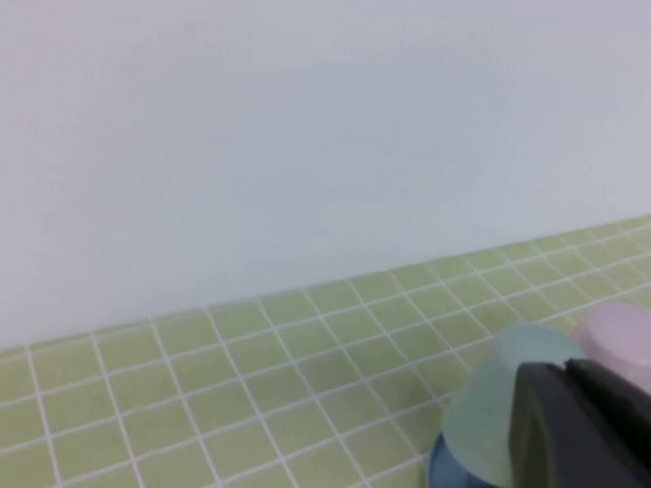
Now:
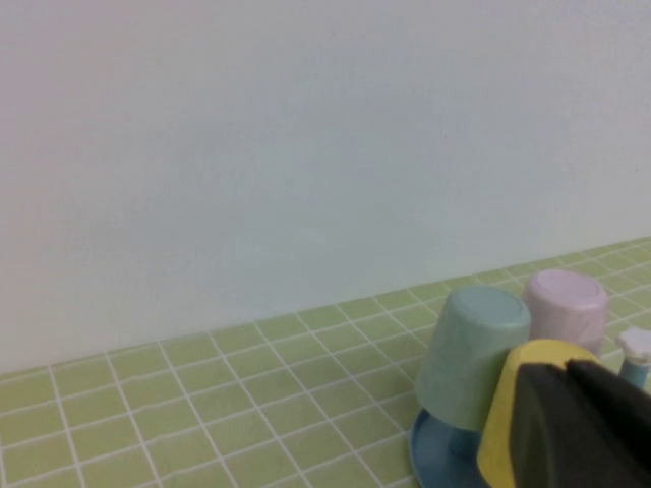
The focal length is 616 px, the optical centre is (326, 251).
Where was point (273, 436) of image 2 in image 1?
[277, 456]
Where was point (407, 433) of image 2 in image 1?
[423, 458]
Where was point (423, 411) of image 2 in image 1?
[442, 437]
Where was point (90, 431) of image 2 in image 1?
[74, 438]
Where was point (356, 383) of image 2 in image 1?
[369, 388]
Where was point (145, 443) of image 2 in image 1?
[136, 460]
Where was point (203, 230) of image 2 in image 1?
[204, 208]
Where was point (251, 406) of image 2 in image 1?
[253, 413]
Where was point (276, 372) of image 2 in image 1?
[281, 369]
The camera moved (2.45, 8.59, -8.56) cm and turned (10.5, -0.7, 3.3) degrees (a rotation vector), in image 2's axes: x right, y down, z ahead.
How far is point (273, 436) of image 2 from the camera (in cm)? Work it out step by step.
Match in image 1: (277, 456)
Lens distortion: small
Corrected for the turn = (277, 456) rotated by (-10.5, 0.7, -3.3) degrees = (297, 593)
Shift in y = 593 - 436 = 157 px
Pixels from centre = 593 - 251 = 342 px
Depth = (focal length * move down - pixels from centre * move ahead) / shift = (616 * 8.59 - 342 * (-8.56)) / 157 = (5291.44 - (-2927.52)) / 157 = 8218.96 / 157 = 52.4 cm
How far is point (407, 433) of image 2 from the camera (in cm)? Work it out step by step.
Match in image 1: (423, 458)
Lens distortion: small
Corrected for the turn = (423, 458) rotated by (-10.5, 0.7, -3.3) degrees = (455, 587)
Shift in y = 587 - 433 = 154 px
Pixels from centre = 587 - 251 = 336 px
Depth = (focal length * move down - pixels from centre * move ahead) / shift = (616 * 8.59 - 336 * (-8.56)) / 154 = (5291.44 - (-2876.16)) / 154 = 8167.6 / 154 = 53.0 cm
